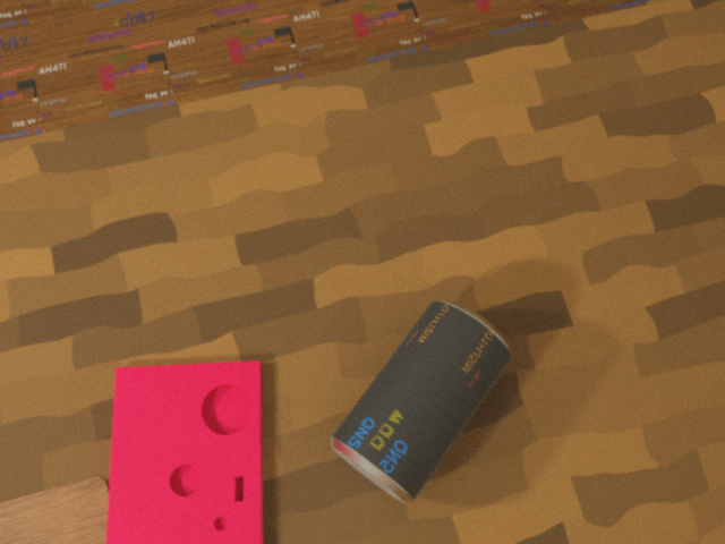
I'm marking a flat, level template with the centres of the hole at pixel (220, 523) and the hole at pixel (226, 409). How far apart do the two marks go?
0.075 m
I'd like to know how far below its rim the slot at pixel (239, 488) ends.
0.007 m
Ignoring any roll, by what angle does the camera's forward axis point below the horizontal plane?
71°
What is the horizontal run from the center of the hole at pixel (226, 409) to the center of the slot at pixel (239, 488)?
0.054 m
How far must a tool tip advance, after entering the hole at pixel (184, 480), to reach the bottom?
0.006 m
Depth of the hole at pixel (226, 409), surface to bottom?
0.007 m
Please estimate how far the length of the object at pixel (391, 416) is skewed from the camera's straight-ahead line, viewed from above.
35°
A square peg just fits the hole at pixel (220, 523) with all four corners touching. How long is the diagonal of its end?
0.009 m
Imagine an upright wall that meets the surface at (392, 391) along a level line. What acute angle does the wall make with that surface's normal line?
31°
